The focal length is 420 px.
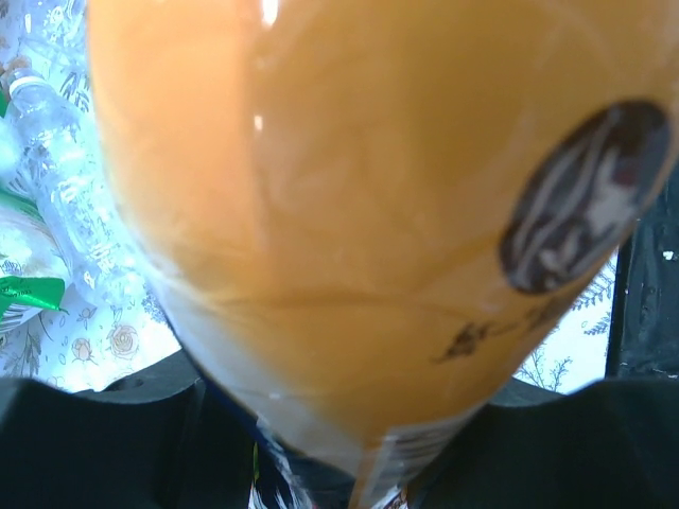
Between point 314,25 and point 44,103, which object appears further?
point 44,103

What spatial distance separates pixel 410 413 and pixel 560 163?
0.04 meters

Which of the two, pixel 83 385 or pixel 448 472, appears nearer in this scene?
pixel 448 472

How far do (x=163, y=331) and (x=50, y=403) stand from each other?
311 mm

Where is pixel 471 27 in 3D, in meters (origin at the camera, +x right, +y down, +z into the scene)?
(0.014, -0.023, 0.041)

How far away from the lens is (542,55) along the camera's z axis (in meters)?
0.04

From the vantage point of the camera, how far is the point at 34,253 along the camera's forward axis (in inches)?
10.82

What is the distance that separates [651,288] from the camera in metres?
0.27

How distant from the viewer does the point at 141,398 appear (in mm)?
60

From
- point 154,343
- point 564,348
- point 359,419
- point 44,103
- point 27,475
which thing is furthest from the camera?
point 44,103

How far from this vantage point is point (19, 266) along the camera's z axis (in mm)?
260

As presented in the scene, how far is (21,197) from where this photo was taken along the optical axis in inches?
12.63

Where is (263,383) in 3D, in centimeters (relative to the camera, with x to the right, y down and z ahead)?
(-1.0, 1.8, 6.0)

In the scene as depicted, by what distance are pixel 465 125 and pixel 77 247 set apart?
359 millimetres

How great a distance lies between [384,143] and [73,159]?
39.5 centimetres

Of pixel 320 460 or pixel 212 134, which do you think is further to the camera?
pixel 320 460

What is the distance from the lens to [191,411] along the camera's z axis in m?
0.07

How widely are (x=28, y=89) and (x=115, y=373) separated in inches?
10.27

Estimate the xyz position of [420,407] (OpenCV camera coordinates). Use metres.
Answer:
(0.013, 0.022, 0.061)

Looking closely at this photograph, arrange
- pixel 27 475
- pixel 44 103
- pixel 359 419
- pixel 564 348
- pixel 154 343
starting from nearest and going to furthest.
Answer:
pixel 27 475 → pixel 359 419 → pixel 564 348 → pixel 154 343 → pixel 44 103

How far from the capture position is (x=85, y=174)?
0.35m

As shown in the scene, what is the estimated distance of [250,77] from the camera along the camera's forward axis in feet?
0.14

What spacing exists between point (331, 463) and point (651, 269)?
293mm
